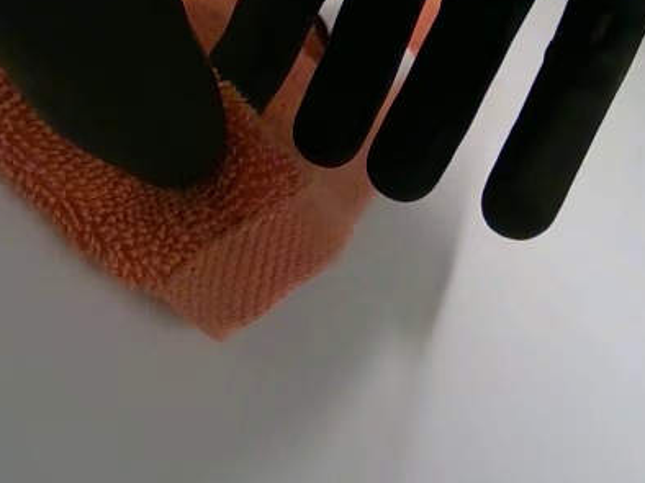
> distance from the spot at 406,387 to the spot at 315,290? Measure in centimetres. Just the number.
2.9
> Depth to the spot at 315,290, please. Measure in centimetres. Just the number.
14.4
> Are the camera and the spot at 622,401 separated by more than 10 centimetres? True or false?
true
